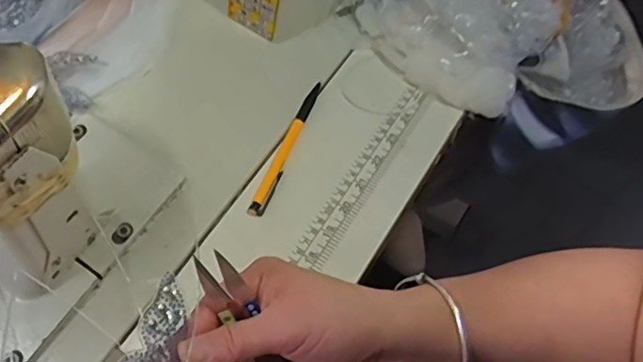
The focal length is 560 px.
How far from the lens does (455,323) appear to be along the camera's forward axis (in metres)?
0.32

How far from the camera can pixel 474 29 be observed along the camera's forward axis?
0.46 metres

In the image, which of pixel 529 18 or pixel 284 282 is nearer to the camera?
pixel 284 282

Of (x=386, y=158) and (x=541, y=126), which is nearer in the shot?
(x=386, y=158)

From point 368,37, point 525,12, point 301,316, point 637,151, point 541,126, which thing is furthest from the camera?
point 637,151

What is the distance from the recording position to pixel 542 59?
1.735ft

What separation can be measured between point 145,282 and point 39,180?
0.458 feet

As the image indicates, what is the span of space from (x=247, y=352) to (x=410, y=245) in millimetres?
425

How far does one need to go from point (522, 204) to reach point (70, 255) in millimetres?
1416

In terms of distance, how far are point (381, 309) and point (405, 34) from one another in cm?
28.3

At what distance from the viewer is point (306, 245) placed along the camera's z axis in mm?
424

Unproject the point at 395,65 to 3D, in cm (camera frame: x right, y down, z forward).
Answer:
(6.3, -10.1, 51.1)

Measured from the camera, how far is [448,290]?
1.096 feet

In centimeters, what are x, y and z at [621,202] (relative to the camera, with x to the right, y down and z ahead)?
(75.1, 5.7, 153.3)

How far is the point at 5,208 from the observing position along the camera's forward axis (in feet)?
0.90

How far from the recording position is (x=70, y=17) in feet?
1.56

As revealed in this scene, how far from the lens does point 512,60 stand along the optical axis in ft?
1.59

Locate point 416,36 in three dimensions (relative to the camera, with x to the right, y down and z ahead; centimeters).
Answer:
(7.9, -12.3, 49.8)

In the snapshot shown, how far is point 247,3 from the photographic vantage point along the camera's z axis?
1.607 ft

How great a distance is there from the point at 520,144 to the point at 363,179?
0.766 feet

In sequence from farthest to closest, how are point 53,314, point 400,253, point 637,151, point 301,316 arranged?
point 637,151
point 400,253
point 53,314
point 301,316

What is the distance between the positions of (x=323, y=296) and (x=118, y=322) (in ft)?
0.56

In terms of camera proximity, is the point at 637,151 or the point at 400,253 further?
the point at 637,151
